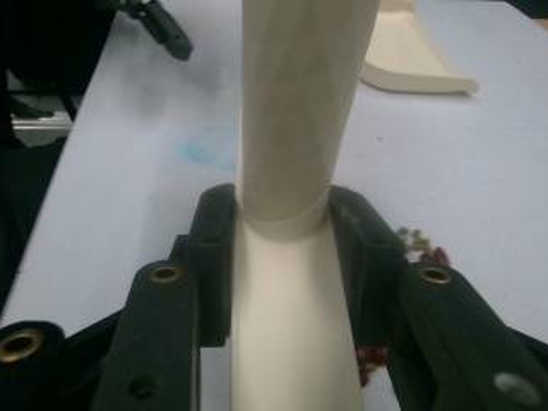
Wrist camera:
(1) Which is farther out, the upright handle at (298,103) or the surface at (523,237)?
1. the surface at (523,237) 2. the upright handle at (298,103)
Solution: 1.
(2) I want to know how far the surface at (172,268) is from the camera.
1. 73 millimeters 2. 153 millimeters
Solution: 1.
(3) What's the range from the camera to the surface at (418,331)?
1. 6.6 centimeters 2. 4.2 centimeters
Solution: 1.
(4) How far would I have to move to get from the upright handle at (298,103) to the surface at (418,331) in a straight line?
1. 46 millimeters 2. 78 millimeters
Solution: 1.
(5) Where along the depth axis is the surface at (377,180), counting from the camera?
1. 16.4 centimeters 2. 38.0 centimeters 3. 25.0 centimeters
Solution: 3.
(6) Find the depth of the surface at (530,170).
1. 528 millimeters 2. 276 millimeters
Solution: 2.
